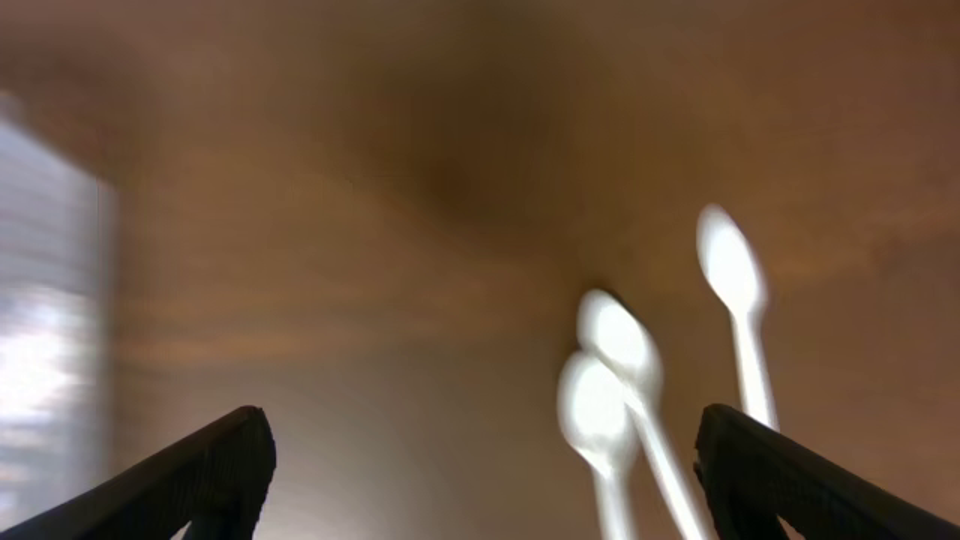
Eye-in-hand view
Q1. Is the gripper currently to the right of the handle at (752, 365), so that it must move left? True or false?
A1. False.

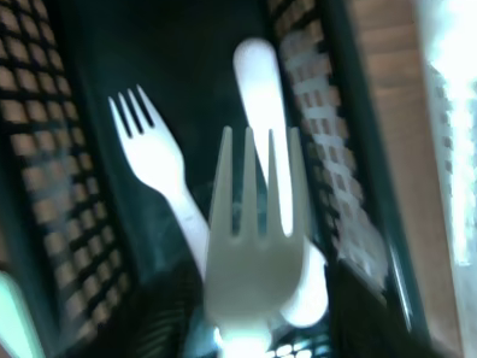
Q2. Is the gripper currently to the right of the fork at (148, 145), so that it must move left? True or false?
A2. True.

